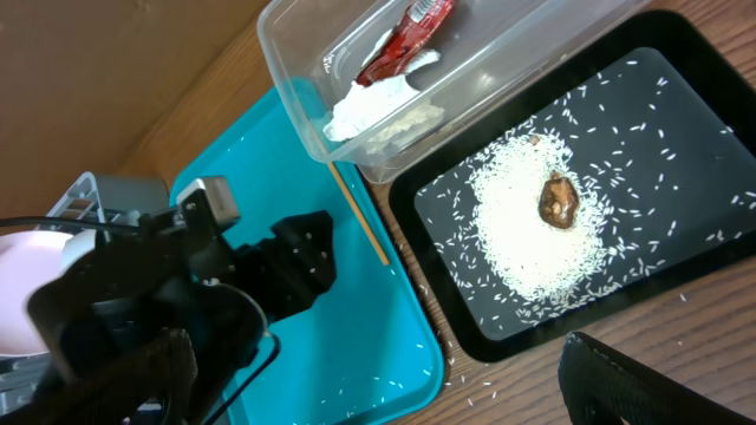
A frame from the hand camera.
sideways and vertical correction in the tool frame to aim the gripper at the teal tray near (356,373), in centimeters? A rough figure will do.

left 2, down 26

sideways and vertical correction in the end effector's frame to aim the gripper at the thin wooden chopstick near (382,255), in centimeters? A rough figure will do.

right 1, down 14

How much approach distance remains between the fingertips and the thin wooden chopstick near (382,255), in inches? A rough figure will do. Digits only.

11

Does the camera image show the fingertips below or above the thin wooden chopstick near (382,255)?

below

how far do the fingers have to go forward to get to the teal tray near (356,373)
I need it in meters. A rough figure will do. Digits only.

0.23

